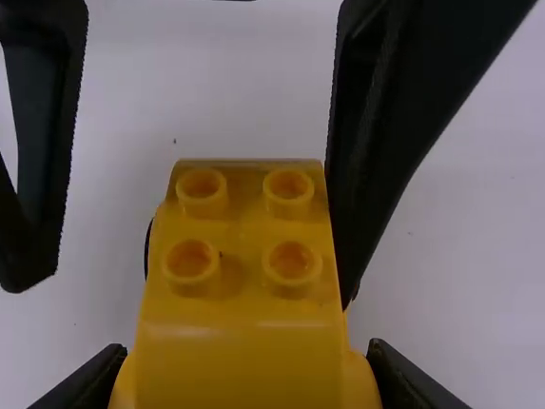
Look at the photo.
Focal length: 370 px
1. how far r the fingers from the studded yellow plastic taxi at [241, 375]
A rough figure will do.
It measures 4 centimeters.
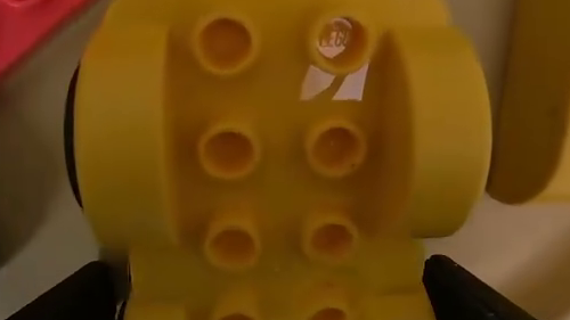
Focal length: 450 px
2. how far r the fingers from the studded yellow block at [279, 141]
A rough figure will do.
It measures 4 centimeters.
